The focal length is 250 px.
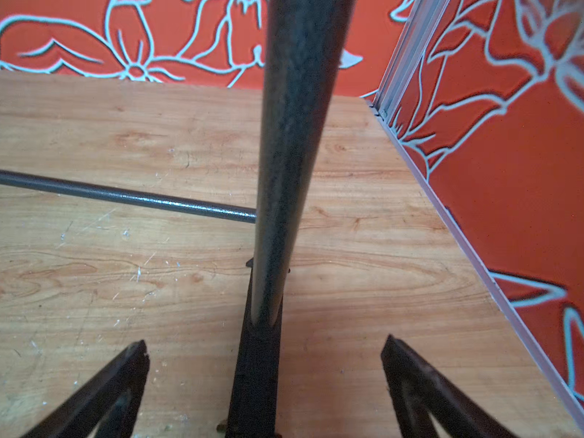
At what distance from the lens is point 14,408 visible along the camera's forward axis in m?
0.126

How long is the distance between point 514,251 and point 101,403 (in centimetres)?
35.9

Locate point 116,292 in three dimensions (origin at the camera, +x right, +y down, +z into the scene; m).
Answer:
(-0.136, 0.053, 0.177)

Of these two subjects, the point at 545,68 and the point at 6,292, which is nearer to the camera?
the point at 6,292

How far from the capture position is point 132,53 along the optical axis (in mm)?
382

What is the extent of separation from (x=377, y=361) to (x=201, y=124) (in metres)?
0.326

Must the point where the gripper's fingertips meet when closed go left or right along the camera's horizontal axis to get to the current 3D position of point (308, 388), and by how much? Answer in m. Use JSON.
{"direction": "right", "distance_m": 0.020}

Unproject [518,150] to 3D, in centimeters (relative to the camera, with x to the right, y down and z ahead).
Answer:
(23.5, -6.7, 28.5)

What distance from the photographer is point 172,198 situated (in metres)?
0.239

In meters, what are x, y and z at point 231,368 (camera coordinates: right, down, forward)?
(-0.042, 0.094, 0.164)

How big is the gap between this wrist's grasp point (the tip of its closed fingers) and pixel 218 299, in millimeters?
108

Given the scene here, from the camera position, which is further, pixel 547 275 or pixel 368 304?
pixel 547 275

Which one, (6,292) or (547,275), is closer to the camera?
(6,292)

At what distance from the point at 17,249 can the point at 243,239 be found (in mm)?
187

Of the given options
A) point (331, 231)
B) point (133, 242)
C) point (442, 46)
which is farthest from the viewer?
point (442, 46)

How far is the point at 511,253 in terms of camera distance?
28.7 centimetres

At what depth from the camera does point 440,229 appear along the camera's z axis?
291mm

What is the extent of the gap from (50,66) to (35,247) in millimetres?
381

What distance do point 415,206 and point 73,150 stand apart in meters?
0.406

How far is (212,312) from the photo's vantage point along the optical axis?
183 millimetres

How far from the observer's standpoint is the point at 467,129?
0.339 metres

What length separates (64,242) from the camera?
0.191 metres

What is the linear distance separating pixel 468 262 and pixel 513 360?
8.3 centimetres

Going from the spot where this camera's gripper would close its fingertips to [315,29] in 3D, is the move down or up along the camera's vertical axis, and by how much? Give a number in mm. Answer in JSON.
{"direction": "up", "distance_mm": 79}

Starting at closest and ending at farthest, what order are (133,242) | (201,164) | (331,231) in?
(133,242)
(331,231)
(201,164)

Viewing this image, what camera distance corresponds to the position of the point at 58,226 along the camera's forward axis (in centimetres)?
19.9

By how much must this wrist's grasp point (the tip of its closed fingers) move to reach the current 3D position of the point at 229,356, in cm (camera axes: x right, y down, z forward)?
(-3.4, 4.0, 7.3)
